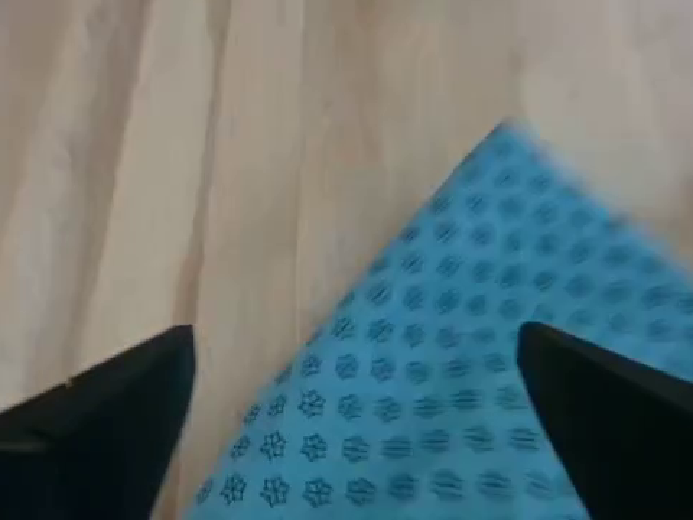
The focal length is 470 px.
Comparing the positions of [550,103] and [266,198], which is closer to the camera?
[266,198]

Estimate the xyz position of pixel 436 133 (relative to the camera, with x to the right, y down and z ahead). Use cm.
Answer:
(4.9, -7.0, 26.4)

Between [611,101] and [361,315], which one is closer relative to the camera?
[361,315]

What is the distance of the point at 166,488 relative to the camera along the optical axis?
0.577 ft

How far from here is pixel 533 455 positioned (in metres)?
0.18

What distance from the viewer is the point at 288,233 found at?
0.737ft

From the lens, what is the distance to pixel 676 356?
0.614ft

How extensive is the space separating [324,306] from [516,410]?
0.09 m

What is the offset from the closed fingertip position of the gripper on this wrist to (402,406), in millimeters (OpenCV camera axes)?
(18, 35, 67)

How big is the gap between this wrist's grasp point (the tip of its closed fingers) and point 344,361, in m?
0.07

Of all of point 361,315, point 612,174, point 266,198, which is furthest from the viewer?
point 612,174

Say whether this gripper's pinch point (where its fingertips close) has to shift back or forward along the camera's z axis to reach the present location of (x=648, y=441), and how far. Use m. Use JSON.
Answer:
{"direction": "back", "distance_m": 0.036}

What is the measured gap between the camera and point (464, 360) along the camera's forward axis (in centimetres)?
18.5

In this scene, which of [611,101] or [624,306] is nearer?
[624,306]

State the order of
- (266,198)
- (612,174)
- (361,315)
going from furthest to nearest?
1. (612,174)
2. (266,198)
3. (361,315)

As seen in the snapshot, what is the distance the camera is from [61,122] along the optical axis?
0.723 ft

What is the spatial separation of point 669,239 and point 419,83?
16.4 cm

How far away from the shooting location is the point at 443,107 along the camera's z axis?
0.893 feet

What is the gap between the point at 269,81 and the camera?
25.3cm

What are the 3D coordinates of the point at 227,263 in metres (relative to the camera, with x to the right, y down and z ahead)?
(-0.055, 0.002, 0.213)

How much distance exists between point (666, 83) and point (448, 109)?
0.517 feet

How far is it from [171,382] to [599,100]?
309mm

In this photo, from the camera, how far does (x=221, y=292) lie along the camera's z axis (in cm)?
20.7

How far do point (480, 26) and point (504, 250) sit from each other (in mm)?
178

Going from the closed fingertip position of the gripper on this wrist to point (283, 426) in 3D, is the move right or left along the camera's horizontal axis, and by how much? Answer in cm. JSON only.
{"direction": "left", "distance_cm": 2.5}

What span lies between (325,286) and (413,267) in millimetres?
45

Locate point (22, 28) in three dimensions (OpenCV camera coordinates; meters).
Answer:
(-0.171, -0.122, 0.234)
